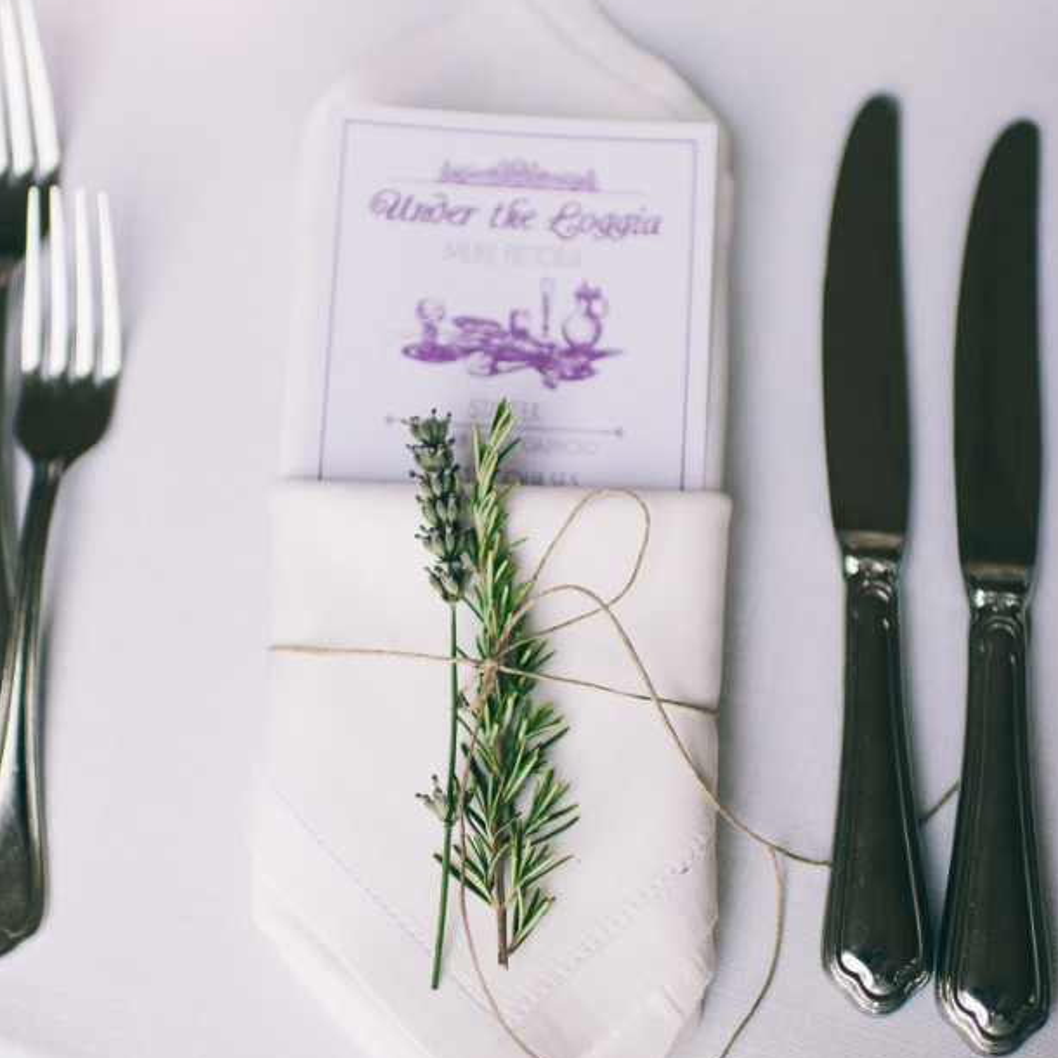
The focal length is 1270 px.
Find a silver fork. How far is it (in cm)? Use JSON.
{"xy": [52, 444], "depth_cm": 35.0}
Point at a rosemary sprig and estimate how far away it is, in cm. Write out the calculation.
Position in the image: (498, 694)
Edge pixels: (444, 422), (503, 963)
Size in the image = sqrt((503 - 444)^2 + (963 - 422)^2) = 544 px
Real size: about 13.0 cm
Distance from the camera = focal length * real size / size in the image = 1270 * 13.0 / 544 = 30.3 cm
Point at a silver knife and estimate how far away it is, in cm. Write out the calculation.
Position in the image: (1001, 594)
Edge pixels: (994, 1050), (1008, 129)
Size in the image = sqrt((1008 - 994)^2 + (1050 - 129)^2) = 921 px
Real size: about 24.4 cm
Distance from the camera = focal length * real size / size in the image = 1270 * 24.4 / 921 = 33.6 cm
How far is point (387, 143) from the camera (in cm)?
35.1
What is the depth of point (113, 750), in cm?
33.8
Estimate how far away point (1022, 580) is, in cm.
33.7
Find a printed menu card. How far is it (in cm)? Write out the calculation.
Position in the image: (515, 293)
Edge pixels: (318, 278), (711, 304)
Size in the image = sqrt((711 - 318)^2 + (304 - 278)^2) = 394 px
Real size: about 10.6 cm
Distance from the camera = focal length * real size / size in the image = 1270 * 10.6 / 394 = 34.2 cm
